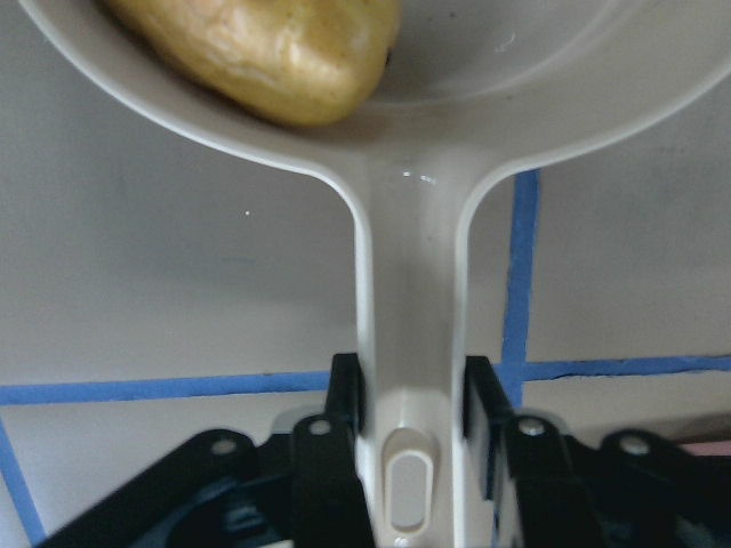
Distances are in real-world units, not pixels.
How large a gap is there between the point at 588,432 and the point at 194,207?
0.198 metres

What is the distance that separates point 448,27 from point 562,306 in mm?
120

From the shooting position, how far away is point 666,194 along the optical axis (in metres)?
0.210

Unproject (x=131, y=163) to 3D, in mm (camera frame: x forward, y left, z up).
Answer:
(201, 91, 42)

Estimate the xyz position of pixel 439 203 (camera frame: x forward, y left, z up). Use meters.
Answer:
(0.152, -0.020, 0.020)

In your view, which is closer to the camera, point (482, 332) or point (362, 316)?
point (362, 316)

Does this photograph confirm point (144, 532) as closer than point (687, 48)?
Yes

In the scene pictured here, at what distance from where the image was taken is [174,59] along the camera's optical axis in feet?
0.465

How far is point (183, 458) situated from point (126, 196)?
0.139 metres

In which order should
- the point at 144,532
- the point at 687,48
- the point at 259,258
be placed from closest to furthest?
the point at 144,532, the point at 687,48, the point at 259,258

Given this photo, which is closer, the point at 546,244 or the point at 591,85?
the point at 591,85

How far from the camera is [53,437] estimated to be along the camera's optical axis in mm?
236

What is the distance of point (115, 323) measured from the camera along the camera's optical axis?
220 mm

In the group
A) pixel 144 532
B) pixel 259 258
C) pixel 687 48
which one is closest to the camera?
pixel 144 532

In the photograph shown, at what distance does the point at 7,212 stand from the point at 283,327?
4.58 inches

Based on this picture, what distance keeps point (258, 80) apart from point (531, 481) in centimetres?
11.3

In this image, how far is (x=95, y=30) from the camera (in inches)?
5.17

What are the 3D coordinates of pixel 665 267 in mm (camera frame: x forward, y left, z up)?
(219, -122, 2)

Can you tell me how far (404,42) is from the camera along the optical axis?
0.575 feet

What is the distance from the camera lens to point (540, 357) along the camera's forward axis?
9.02 inches

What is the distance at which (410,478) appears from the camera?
16.2cm

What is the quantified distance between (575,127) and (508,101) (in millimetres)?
33

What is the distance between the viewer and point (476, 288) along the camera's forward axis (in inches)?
8.60
